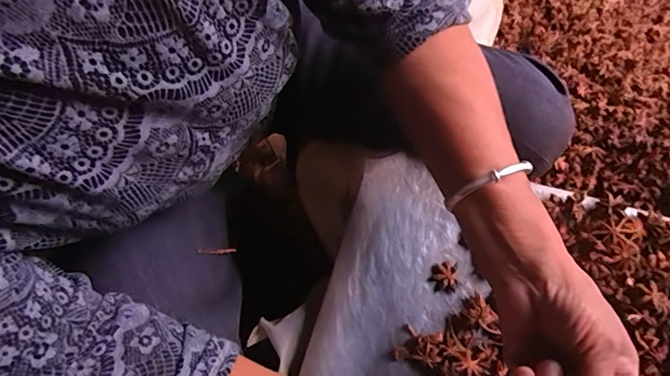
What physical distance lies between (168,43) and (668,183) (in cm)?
72.9

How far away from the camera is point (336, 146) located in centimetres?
54.8

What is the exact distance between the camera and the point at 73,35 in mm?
189

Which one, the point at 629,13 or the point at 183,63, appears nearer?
the point at 183,63

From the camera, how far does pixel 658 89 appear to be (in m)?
0.771

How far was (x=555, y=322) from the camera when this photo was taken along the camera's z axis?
0.287m

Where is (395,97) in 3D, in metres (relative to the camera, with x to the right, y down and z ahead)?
(0.049, -0.074, 0.364)

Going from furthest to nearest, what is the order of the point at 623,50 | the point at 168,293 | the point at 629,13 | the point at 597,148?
1. the point at 629,13
2. the point at 623,50
3. the point at 597,148
4. the point at 168,293

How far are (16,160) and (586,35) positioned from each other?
930 millimetres

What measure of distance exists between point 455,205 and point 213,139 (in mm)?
185

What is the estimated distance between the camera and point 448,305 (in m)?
0.423

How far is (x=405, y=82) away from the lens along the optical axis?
0.340 metres

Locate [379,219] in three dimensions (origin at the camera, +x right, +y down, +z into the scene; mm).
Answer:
(44, 31, 442)

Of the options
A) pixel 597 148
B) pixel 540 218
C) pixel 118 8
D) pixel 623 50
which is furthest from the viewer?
pixel 623 50

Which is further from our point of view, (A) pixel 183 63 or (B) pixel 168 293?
(B) pixel 168 293

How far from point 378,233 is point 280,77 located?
0.620 ft

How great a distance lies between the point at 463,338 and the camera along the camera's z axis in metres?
0.415

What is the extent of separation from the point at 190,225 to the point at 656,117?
0.723 m

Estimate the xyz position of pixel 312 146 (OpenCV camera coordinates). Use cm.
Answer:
(-2.9, -5.3, 57.0)

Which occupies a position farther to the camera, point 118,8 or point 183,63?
point 183,63

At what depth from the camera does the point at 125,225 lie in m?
0.320

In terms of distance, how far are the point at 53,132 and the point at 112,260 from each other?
0.212m

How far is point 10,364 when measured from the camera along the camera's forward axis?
24.9cm
